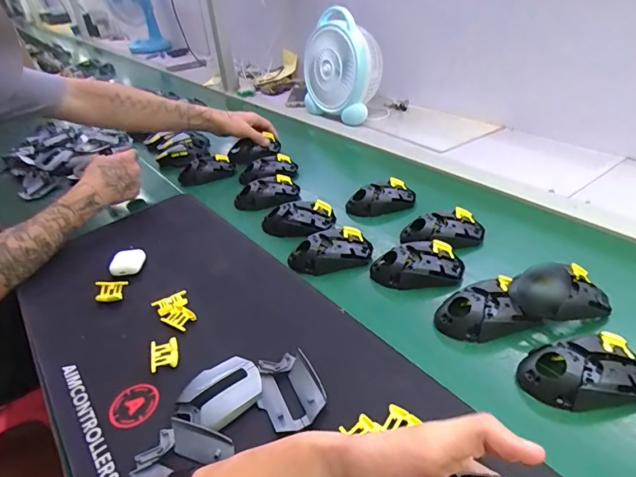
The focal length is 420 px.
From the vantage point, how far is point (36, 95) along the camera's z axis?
2.265ft

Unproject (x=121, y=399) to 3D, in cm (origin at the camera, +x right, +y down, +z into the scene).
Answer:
(-20.0, 16.4, 42.6)

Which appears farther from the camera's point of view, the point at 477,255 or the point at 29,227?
the point at 477,255

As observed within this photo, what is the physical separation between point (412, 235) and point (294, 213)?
18.9 centimetres

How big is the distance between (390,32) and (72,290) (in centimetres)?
110.0

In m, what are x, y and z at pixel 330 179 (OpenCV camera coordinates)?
(0.034, -0.164, 1.166)

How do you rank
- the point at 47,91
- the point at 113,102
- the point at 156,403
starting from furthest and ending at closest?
the point at 113,102, the point at 47,91, the point at 156,403

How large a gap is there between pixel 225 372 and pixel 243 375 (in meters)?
0.020

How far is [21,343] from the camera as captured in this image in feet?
2.359

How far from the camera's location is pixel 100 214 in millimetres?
715

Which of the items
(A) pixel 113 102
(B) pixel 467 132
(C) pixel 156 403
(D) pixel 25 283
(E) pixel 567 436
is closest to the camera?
(E) pixel 567 436

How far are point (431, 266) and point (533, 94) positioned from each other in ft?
2.107

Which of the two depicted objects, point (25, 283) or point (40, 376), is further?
point (25, 283)

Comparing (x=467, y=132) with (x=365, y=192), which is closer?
(x=365, y=192)

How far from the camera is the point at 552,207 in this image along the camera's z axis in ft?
2.148

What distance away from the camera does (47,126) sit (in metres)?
0.979

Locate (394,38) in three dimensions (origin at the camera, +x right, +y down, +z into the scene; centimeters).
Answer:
(22.8, -59.6, 125.2)

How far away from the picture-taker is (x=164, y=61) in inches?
83.93

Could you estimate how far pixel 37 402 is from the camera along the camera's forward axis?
0.775 metres

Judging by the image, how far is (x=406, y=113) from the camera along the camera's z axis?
3.777 ft

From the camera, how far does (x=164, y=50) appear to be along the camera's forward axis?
200.4 centimetres

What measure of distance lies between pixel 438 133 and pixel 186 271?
75.6 centimetres

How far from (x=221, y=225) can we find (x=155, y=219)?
16.6cm
